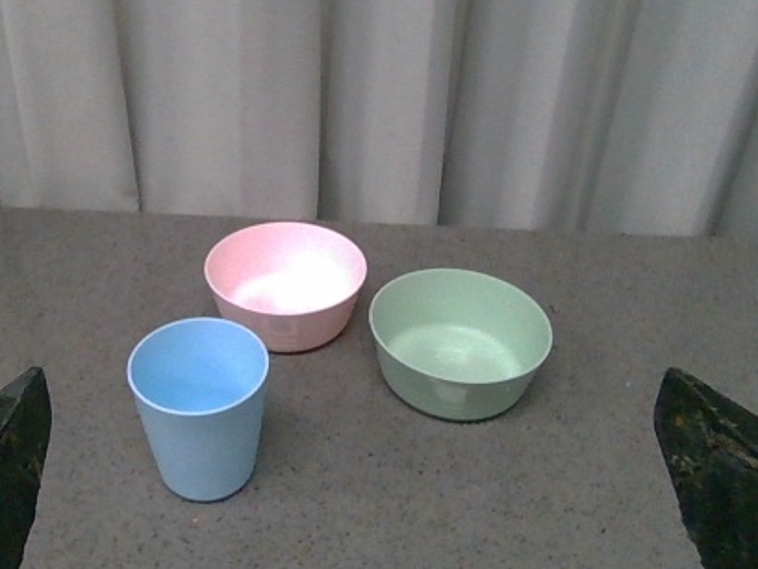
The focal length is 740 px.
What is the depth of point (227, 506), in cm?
42.2
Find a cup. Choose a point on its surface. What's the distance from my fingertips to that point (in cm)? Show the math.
Where the fingertips would meet: at (335, 387), depth ≈ 10.0 cm
Cup: at (199, 369), depth ≈ 45.0 cm
Forward = object depth − fingertip depth = 45.0 − 10.0 = 35.0 cm
Right of the fingertips ≈ -5.5 cm
Down from the fingertips ≈ 6.8 cm
Distance = √(forward² + right² + down²) = √(35.0² + (-5.5)² + 6.8²) = 36.1 cm
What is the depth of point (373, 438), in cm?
46.6
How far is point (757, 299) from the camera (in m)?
0.592
